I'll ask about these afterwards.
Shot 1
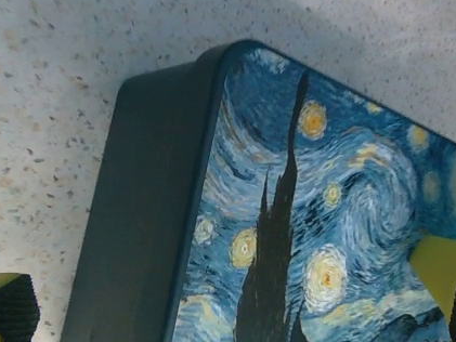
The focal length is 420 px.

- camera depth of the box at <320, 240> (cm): 14.4
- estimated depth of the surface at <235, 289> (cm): 12.4
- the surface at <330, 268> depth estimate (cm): 14.8
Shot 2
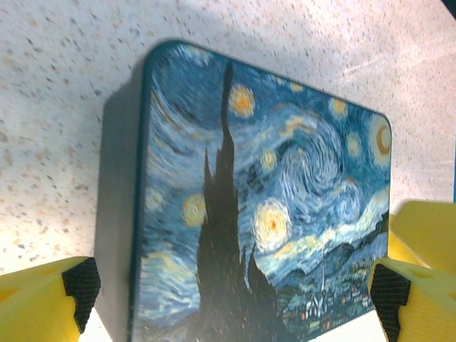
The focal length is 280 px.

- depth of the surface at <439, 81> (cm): 45.7
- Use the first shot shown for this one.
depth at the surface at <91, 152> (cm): 17.0
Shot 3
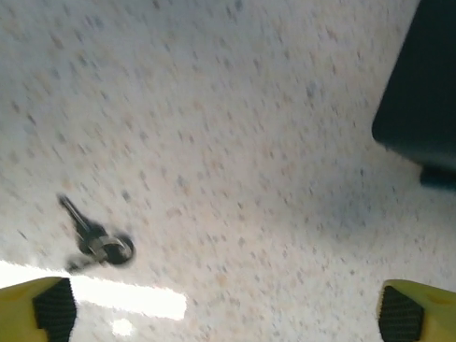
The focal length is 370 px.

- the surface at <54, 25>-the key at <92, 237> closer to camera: surface at <54, 25>
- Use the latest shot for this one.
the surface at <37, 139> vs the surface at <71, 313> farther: surface at <37, 139>
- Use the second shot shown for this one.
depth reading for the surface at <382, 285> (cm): 8.6
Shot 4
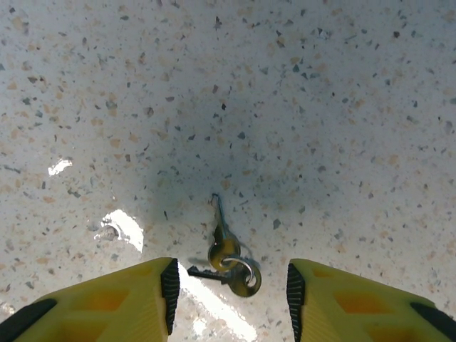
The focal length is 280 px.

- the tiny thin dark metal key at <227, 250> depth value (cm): 11.2
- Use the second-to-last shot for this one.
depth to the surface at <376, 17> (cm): 21.8
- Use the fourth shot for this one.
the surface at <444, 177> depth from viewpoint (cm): 11.4
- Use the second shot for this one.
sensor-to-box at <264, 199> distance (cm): 11.9
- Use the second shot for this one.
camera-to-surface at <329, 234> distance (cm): 14.7
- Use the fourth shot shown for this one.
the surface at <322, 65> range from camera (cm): 10.4
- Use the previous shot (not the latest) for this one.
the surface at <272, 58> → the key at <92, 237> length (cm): 12.4
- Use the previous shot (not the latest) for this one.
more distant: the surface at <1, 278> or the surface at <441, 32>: surface at <441, 32>
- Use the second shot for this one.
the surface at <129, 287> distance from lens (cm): 8.8
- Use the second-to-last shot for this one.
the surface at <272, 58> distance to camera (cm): 18.8
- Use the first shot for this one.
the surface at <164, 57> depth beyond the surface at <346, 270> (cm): 3.4
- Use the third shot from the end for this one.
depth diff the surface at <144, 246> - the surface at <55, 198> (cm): -4.9
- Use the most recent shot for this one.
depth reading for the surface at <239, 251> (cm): 11.4
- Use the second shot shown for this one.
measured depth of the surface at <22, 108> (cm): 13.0
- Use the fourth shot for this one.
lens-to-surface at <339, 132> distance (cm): 10.9
